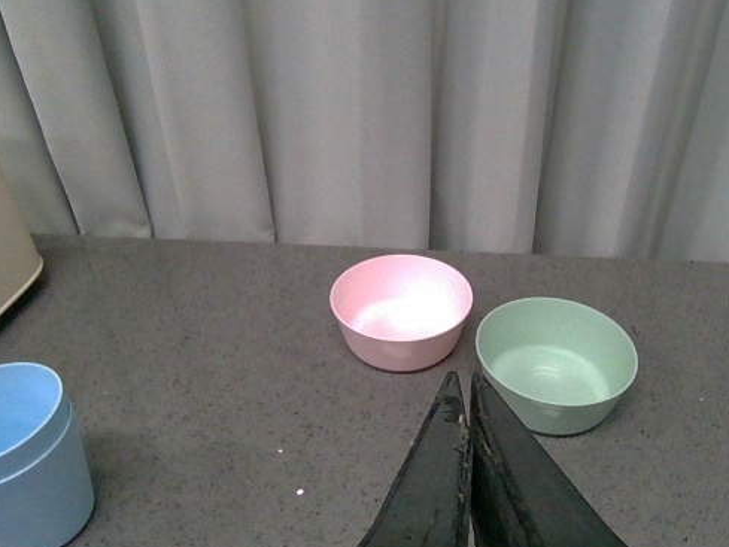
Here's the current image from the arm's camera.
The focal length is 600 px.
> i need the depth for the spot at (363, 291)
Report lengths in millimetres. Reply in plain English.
Seen from the camera, the spot at (363, 291) lies at a depth of 554 millimetres.
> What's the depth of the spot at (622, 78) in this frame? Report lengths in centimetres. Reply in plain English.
From the lens, the spot at (622, 78) is about 54.2 centimetres away.
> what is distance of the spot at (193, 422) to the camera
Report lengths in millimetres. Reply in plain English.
The spot at (193, 422) has a depth from the camera of 459 millimetres.
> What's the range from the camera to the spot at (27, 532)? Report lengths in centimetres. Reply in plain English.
The spot at (27, 532) is at a depth of 35.2 centimetres.
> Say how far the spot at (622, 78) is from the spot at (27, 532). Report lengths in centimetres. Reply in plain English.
The direct distance between the spot at (622, 78) and the spot at (27, 532) works out to 58.0 centimetres.
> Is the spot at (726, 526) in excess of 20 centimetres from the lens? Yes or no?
Yes
